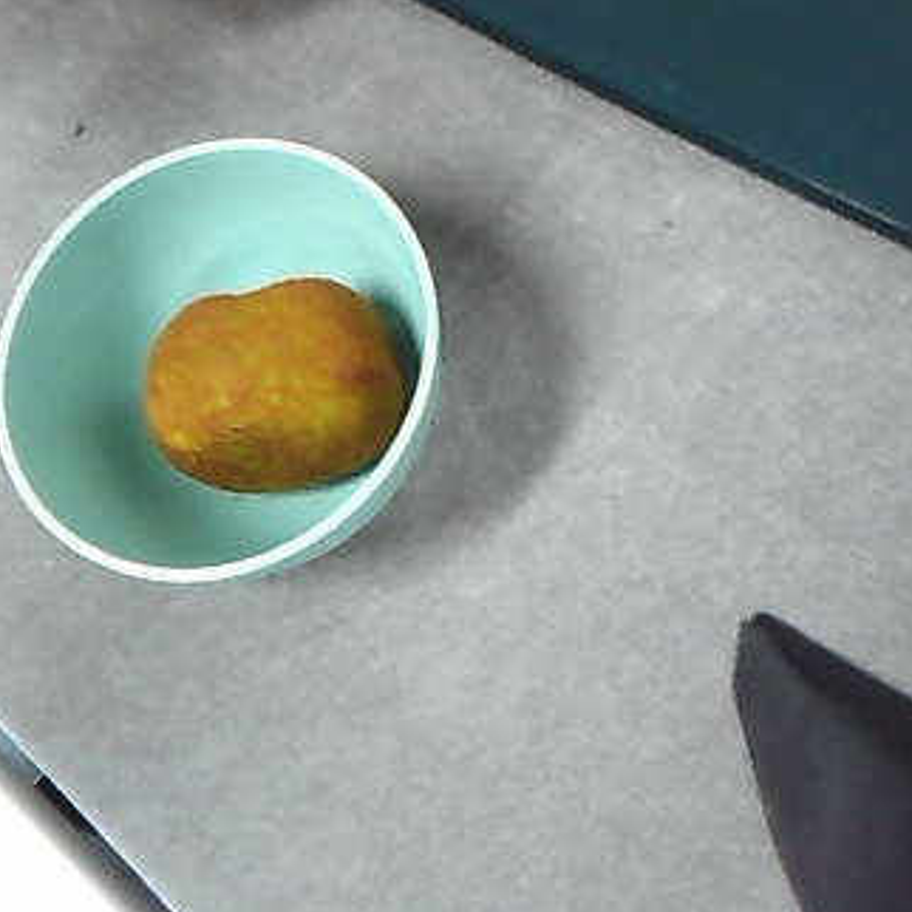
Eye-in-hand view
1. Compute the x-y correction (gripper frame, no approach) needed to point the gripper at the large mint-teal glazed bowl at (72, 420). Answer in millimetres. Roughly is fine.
71 to the left and 73 down
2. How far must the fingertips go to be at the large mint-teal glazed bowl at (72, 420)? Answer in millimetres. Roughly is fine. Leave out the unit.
240
